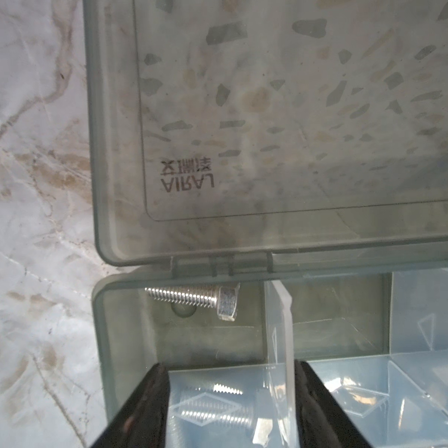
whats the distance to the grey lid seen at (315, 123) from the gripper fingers Roughly 0.128 meters
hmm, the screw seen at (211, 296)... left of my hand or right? Left
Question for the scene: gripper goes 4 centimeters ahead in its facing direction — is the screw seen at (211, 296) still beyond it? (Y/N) Y
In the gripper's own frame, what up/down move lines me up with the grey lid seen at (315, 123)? Up 0.076 meters
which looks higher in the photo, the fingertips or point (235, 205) Point (235, 205)
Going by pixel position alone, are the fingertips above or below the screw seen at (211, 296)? Below
